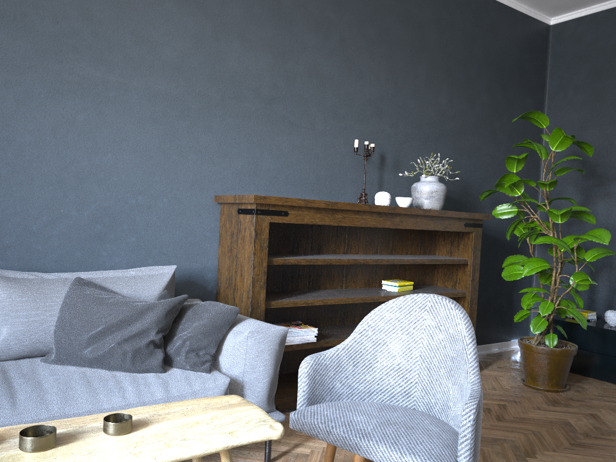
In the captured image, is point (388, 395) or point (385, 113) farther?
point (385, 113)

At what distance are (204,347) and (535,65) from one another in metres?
4.04

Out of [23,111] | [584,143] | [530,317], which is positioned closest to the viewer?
[23,111]

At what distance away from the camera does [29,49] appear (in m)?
2.46

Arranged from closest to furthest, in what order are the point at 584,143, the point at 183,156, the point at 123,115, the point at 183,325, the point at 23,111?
the point at 183,325 < the point at 23,111 < the point at 123,115 < the point at 183,156 < the point at 584,143

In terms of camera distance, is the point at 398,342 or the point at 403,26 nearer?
the point at 398,342

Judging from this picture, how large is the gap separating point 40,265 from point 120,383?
89 centimetres

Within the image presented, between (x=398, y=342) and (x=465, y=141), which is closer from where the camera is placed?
(x=398, y=342)

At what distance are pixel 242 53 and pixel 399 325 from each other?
193cm

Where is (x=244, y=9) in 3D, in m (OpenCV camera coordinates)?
(-0.37, -1.33, 3.08)

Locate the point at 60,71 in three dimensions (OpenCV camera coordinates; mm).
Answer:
(-1180, -802, 2543)

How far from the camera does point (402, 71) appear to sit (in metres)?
3.82

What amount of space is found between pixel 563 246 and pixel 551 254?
1.52ft

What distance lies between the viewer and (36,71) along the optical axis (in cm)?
249

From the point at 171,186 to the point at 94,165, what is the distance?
41 cm

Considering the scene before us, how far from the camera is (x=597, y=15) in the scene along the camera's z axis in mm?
4503

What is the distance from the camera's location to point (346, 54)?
3525 mm

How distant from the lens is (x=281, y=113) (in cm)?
326

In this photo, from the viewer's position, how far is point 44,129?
2.52 metres

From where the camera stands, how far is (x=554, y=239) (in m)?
3.51

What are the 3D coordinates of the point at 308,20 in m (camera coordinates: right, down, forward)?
(0.00, -1.37, 3.34)

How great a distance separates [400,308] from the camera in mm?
1960

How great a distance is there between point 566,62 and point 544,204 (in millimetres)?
1640
